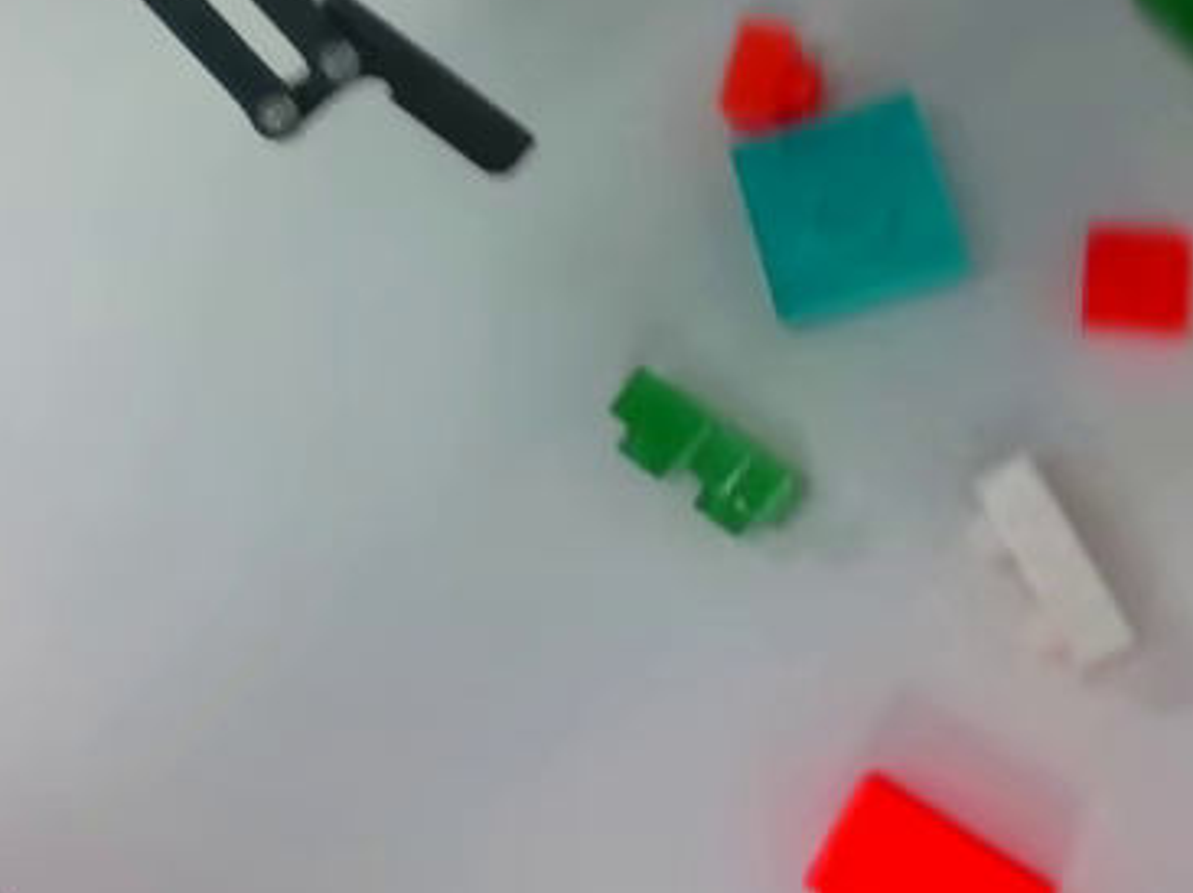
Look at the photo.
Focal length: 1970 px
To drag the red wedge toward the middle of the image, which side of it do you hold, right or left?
left
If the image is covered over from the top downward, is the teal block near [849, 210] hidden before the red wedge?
yes
